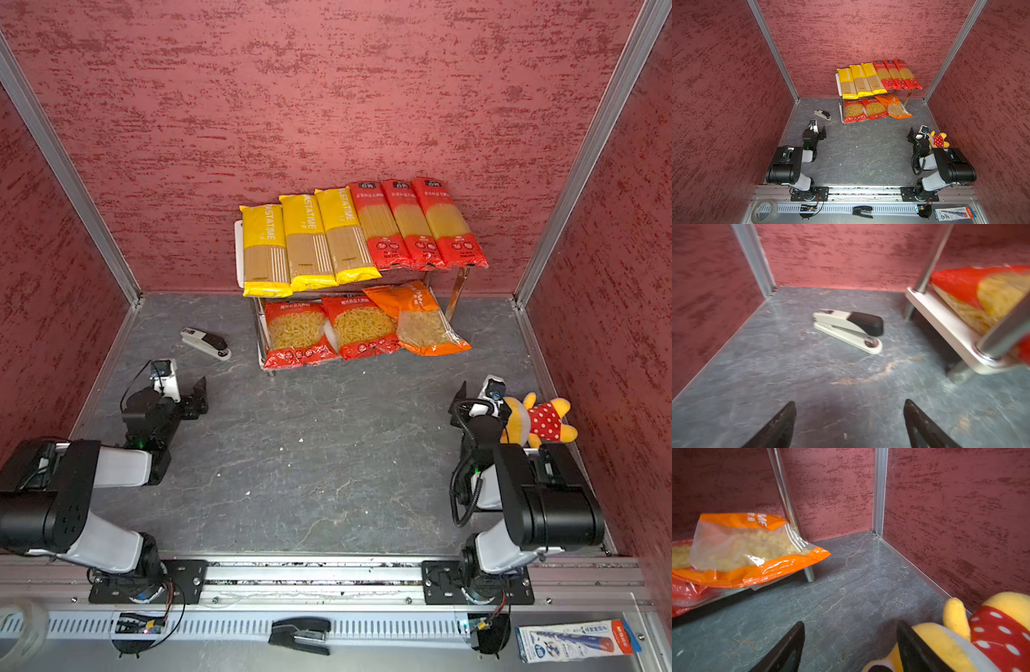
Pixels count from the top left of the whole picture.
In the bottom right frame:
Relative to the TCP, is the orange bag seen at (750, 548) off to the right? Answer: No.
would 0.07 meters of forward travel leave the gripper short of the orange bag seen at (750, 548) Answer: Yes.
